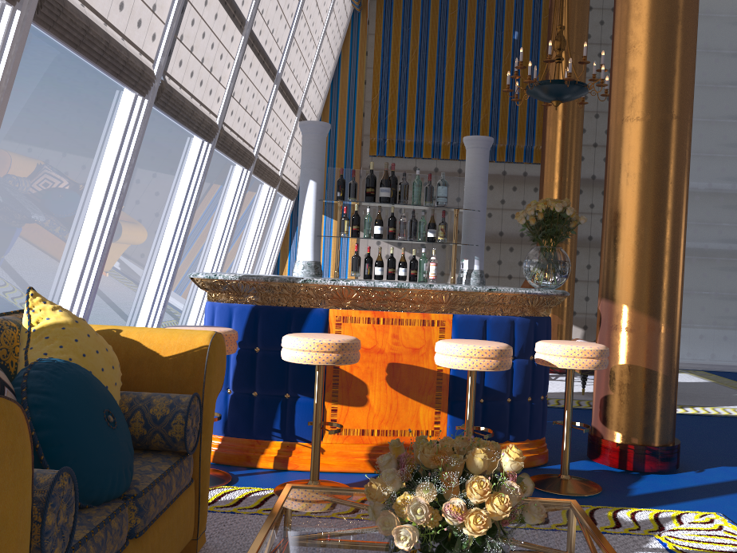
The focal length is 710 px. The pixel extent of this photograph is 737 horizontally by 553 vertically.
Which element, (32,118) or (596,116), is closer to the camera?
(596,116)

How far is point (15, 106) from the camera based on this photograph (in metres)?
22.3

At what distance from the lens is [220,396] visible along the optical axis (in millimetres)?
3985

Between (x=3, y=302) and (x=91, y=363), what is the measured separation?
22446 millimetres

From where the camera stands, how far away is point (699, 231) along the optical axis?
1018 centimetres

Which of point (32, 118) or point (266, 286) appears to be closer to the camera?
point (266, 286)

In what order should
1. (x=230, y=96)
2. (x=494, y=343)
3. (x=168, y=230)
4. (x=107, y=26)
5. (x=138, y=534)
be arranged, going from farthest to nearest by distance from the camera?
(x=168, y=230) → (x=230, y=96) → (x=107, y=26) → (x=494, y=343) → (x=138, y=534)

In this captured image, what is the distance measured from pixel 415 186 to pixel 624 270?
1.64 metres

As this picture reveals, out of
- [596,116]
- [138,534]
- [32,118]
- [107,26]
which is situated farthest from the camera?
[32,118]

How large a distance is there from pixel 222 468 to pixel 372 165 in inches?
94.7

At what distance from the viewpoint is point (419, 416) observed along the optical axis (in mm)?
3973

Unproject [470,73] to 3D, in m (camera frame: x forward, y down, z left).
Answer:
(10.36, -2.96, -1.49)

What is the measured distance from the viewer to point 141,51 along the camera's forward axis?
14.2ft

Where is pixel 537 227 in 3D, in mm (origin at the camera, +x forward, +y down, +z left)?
(4241, -293, -1017)

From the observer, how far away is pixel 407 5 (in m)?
10.4

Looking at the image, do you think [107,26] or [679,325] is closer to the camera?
[107,26]

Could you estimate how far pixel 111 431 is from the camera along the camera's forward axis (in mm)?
2000

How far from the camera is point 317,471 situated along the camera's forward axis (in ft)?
11.5

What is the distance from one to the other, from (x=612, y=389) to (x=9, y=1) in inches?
146

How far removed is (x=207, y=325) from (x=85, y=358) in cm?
179

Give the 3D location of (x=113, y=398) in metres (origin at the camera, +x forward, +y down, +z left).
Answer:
(2.15, 0.37, 0.77)

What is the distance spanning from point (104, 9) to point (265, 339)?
1.94m

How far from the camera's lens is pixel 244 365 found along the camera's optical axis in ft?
12.9
